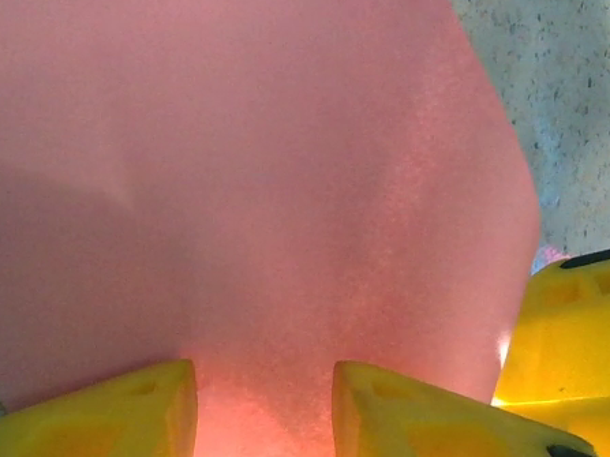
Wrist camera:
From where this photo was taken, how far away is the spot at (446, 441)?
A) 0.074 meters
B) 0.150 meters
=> A
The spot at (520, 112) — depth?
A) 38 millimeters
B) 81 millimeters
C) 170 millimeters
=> C
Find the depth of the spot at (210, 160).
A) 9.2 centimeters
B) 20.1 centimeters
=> A
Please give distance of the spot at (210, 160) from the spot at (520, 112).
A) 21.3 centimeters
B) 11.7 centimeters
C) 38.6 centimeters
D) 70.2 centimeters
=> B
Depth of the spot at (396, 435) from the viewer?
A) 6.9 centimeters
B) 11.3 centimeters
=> A
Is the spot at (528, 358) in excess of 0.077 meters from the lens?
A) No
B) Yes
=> B
